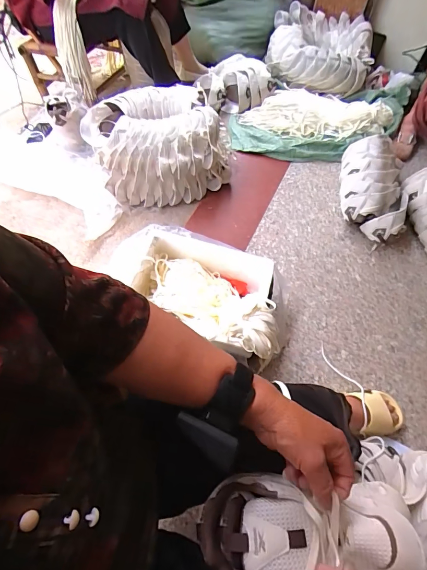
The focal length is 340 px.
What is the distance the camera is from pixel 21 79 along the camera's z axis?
1.635 metres

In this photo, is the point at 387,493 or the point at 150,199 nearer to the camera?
the point at 387,493

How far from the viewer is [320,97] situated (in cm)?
141.2

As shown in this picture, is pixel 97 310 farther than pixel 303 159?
No

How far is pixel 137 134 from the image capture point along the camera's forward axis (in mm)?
1041

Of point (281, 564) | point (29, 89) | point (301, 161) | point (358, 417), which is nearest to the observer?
point (281, 564)

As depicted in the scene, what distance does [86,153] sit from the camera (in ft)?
4.470

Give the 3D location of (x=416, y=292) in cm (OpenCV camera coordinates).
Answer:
(62.0, 2.4, 102.6)

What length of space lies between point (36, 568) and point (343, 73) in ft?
5.526

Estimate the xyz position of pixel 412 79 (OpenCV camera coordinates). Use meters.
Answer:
(0.800, -0.823, 1.360)

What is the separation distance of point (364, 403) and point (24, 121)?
1855mm

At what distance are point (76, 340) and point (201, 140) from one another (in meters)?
0.918

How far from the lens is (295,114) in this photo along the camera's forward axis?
1.372m

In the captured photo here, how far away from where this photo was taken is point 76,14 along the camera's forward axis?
1337mm

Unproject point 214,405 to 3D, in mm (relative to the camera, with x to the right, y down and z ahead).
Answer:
(1, 123, 344)

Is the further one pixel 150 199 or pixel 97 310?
pixel 150 199

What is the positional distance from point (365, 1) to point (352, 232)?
1014 mm

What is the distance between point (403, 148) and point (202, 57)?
1.177 metres

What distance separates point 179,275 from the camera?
34.55 inches

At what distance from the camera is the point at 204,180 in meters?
1.182

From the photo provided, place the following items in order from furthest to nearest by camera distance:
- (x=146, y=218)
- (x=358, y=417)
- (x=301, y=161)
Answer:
1. (x=301, y=161)
2. (x=146, y=218)
3. (x=358, y=417)

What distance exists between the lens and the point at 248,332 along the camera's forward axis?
0.722m

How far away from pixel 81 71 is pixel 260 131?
0.831 metres
